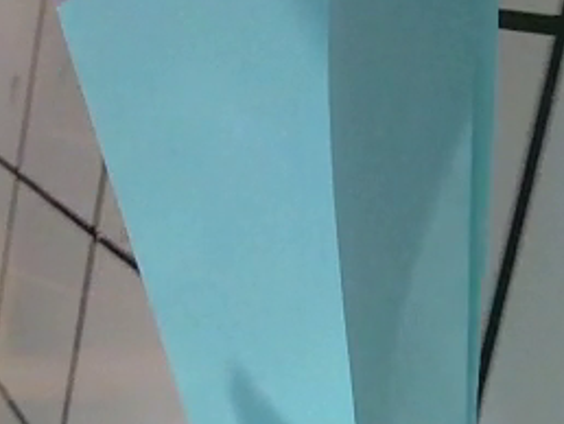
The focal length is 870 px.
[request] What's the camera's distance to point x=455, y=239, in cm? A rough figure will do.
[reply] 16 cm
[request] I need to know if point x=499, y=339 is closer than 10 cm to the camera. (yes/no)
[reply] No
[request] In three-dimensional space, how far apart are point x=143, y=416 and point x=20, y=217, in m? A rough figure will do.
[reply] 0.15 m
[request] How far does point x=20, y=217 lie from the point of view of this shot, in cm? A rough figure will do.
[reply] 41 cm
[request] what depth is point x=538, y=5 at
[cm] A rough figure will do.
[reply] 16 cm
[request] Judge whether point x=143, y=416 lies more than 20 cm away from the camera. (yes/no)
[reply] Yes
